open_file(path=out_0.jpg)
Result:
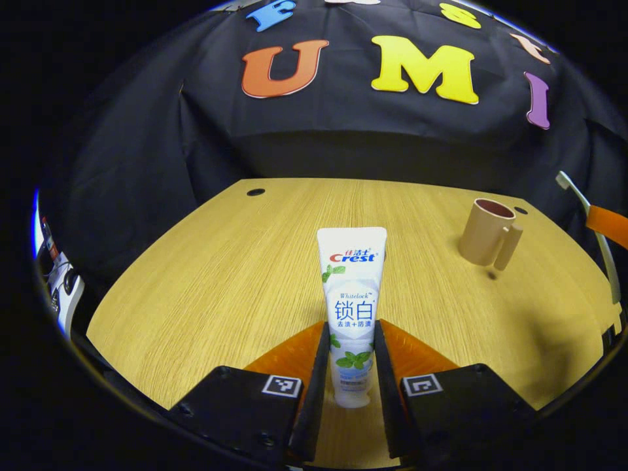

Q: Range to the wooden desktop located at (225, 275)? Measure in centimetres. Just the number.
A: 28.3
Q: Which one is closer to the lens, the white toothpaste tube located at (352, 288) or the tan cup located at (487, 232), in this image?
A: white toothpaste tube
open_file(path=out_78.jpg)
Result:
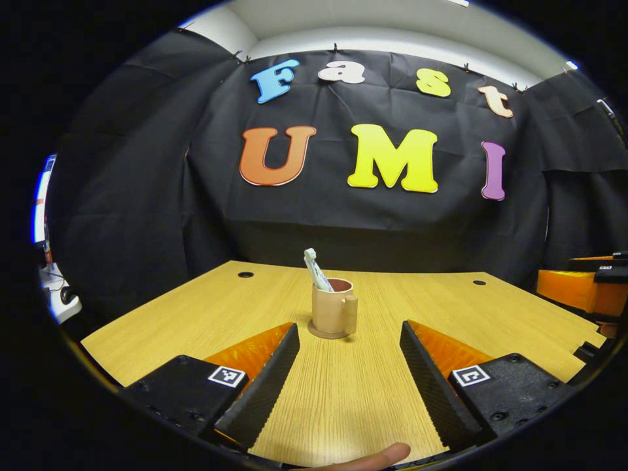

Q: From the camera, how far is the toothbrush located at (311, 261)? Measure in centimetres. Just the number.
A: 35.0
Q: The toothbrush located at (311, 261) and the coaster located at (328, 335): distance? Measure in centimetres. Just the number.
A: 15.1
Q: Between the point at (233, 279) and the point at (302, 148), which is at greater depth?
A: point at (302, 148)
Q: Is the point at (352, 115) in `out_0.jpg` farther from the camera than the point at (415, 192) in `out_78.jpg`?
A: No
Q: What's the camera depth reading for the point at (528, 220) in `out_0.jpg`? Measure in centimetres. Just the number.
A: 35.3
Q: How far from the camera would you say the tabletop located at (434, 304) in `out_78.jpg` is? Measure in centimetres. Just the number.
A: 42.7
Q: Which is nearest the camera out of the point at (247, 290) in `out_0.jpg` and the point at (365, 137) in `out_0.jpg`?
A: point at (247, 290) in `out_0.jpg`
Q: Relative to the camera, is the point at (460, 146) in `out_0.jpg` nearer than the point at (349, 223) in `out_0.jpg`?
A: No
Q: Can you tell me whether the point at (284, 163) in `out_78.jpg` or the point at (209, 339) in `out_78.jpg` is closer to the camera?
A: point at (209, 339) in `out_78.jpg`
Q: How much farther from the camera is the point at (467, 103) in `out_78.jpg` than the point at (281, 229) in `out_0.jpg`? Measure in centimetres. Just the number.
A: 21.9
